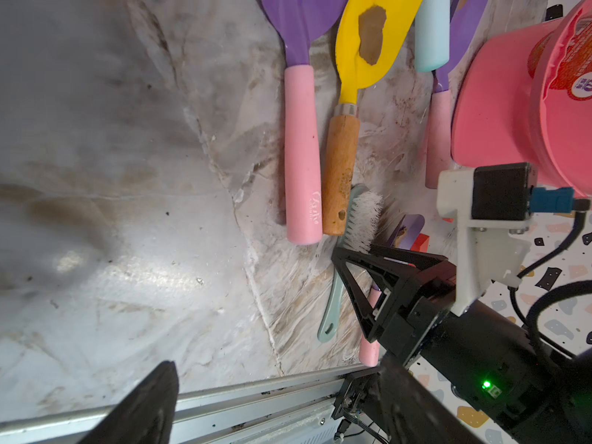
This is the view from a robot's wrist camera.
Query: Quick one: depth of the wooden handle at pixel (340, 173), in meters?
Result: 0.182 meters
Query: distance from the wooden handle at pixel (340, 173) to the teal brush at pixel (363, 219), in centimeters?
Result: 8.3 centimeters
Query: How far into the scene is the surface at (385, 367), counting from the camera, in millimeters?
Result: 87 millimeters
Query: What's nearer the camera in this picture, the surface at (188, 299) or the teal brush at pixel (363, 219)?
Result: the surface at (188, 299)
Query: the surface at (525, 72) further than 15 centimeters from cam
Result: yep
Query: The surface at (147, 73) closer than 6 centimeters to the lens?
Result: nope
